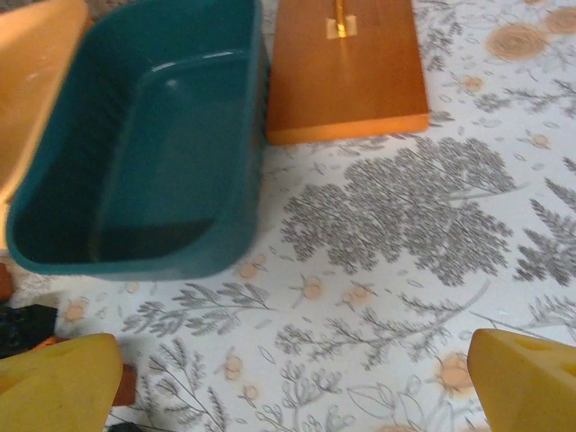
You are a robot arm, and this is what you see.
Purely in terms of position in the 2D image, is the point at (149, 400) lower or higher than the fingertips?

lower

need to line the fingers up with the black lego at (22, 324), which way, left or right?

left

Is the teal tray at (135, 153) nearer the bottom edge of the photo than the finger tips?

no

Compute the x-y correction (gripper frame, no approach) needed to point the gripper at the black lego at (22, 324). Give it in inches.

left 7 in and down 4 in

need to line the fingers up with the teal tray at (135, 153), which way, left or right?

left

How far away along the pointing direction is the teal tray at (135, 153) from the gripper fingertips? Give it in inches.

approx. 9 in

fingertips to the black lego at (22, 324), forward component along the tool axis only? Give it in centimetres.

approx. 12 cm

